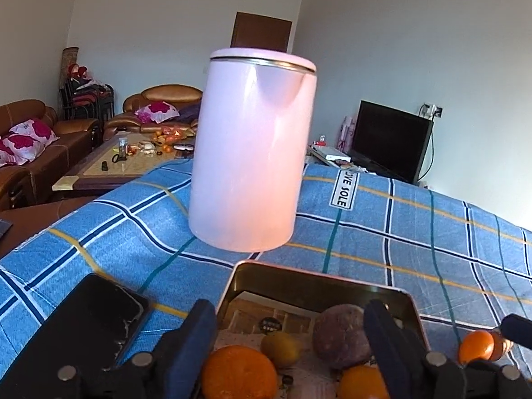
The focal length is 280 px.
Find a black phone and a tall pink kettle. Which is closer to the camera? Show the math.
Black phone: at (96, 322), depth ≈ 16.6 cm
Tall pink kettle: at (257, 104), depth ≈ 23.6 cm
Comparison: 16.6 < 23.6
Closer to the camera: black phone
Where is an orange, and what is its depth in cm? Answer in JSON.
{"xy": [239, 382], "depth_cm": 13.6}
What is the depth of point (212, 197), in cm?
28.6
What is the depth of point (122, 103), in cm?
314.0
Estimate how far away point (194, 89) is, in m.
3.230
